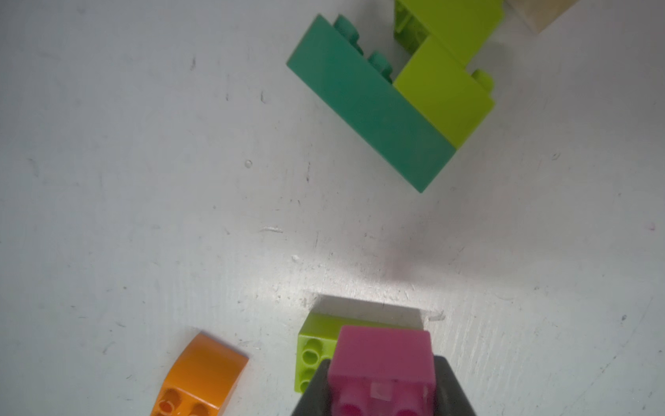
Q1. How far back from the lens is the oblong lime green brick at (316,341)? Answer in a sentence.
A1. The camera sees the oblong lime green brick at (316,341) at a depth of 13.0 centimeters.

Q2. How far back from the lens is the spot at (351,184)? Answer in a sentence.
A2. The camera sees the spot at (351,184) at a depth of 12.8 centimeters.

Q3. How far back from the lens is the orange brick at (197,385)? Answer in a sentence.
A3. The camera sees the orange brick at (197,385) at a depth of 14.4 centimeters.

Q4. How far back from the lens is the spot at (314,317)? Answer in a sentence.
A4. The camera sees the spot at (314,317) at a depth of 14.1 centimeters.

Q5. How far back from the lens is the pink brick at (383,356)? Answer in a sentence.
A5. The camera sees the pink brick at (383,356) at a depth of 8.4 centimeters.

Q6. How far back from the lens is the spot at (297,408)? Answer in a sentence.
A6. The camera sees the spot at (297,408) at a depth of 6.9 centimeters.

